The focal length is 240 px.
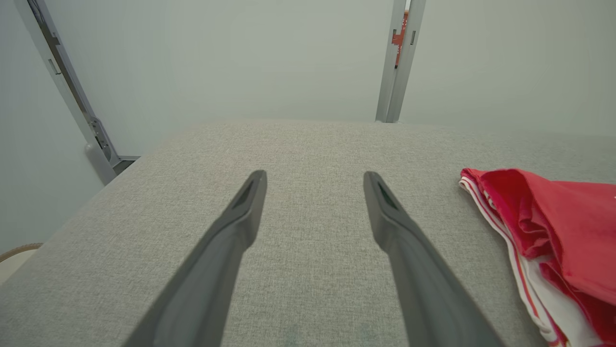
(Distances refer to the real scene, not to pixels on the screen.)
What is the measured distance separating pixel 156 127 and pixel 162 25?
346 mm

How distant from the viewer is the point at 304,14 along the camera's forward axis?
2.008ft

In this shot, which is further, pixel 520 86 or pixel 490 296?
pixel 520 86

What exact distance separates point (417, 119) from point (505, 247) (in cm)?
62.2

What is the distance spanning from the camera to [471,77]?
0.675m

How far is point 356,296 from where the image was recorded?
0.581 ft

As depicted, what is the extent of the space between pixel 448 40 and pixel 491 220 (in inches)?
23.70

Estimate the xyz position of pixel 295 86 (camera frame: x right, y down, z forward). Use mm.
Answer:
(-41, -241, 720)

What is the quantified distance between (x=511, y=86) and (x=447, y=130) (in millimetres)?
479

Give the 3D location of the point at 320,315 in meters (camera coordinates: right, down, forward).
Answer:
(0.009, 0.109, 0.168)

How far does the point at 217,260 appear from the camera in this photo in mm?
65

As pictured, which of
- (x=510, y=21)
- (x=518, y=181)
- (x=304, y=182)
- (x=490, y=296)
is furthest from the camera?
(x=510, y=21)

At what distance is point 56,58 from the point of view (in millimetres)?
682

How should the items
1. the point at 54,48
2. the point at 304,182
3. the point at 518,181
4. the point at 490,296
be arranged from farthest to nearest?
the point at 54,48
the point at 304,182
the point at 518,181
the point at 490,296

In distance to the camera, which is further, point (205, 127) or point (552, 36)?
point (552, 36)

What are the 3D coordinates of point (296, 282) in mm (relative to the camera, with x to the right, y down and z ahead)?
(-10, 94, 186)

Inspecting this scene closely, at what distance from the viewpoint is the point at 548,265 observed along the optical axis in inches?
6.55

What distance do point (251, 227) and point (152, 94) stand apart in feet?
2.859

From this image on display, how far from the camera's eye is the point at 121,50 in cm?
67.9

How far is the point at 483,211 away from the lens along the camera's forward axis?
0.745 ft

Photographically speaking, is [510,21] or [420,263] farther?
[510,21]

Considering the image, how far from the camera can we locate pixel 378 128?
41.7cm

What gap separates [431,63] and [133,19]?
2.801 ft
